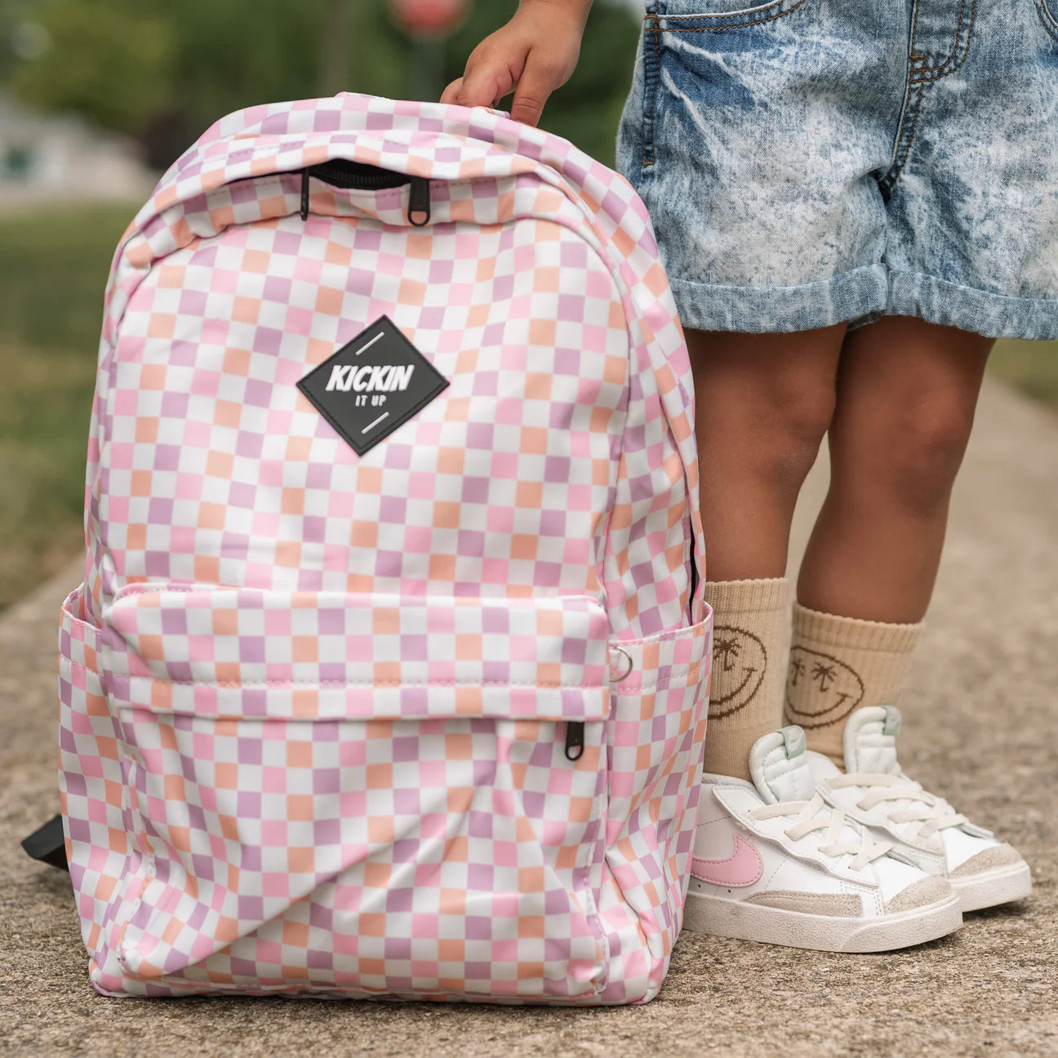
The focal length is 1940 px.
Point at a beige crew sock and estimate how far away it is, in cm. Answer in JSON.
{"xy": [744, 670], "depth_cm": 99.3}
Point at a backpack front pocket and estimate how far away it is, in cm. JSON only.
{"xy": [361, 793], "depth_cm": 85.5}
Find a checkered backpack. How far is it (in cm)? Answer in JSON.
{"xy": [389, 576], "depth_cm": 85.9}
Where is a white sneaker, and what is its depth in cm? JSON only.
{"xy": [802, 864], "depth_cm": 95.9}
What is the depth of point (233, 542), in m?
0.862
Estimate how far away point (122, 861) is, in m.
0.914
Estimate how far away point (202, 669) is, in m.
0.856
